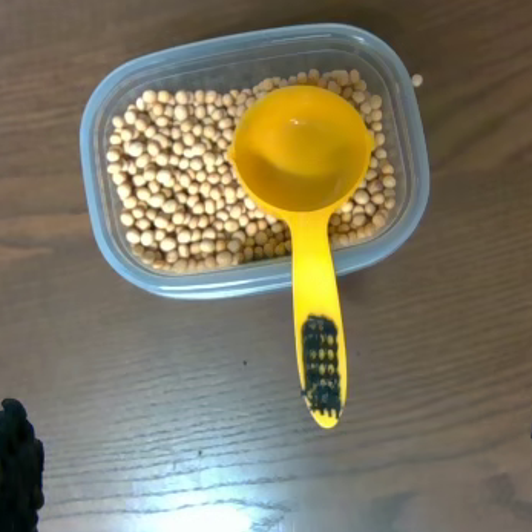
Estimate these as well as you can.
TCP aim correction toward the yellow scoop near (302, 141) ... 1.6 cm to the right, then 1.9 cm up
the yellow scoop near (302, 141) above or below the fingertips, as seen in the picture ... above
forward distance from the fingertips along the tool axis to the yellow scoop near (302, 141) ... 17.8 cm
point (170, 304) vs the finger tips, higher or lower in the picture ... higher
